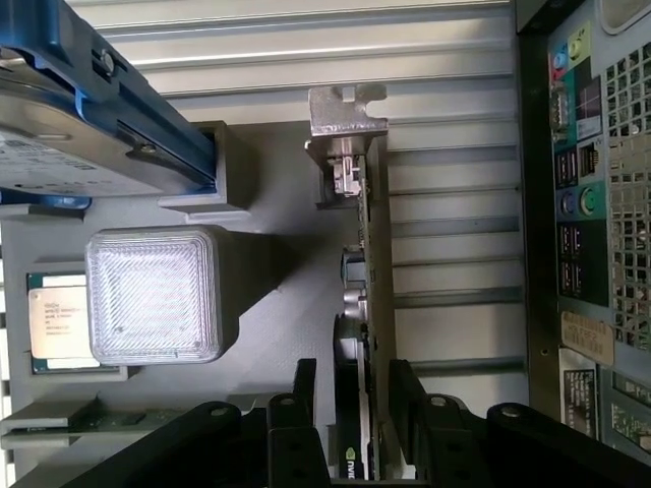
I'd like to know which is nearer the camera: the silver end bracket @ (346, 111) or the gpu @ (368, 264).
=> the silver end bracket
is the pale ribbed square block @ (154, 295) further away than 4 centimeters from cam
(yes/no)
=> yes
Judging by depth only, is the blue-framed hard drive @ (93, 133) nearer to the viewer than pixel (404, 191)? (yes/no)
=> yes
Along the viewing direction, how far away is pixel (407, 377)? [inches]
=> ~5.3 inches
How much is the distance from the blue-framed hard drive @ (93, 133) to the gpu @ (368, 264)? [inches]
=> ~3.7 inches
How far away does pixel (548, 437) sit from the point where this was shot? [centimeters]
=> ~9.1 centimeters
